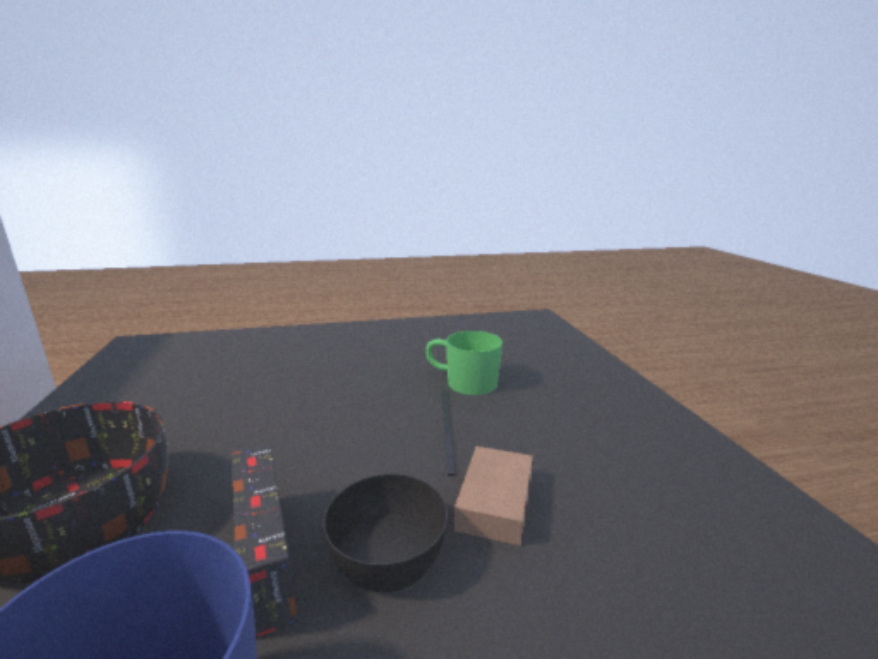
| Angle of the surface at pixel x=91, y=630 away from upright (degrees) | 6° |
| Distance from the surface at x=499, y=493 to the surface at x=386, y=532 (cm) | 12 centimetres |
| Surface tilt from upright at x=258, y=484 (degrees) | 90° |
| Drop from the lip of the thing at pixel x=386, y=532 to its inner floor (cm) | 4 centimetres |
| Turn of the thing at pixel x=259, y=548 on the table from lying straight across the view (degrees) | 66° |
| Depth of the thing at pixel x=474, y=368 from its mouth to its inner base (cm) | 7 centimetres |
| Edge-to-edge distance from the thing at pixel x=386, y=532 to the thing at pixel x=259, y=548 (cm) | 3 centimetres |
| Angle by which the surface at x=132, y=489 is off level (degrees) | 85° |
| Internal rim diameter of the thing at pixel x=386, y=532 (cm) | 11 centimetres |
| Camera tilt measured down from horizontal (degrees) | 21° |
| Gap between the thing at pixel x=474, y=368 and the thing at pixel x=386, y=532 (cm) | 26 centimetres |
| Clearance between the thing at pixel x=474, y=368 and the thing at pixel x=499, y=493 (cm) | 18 centimetres |
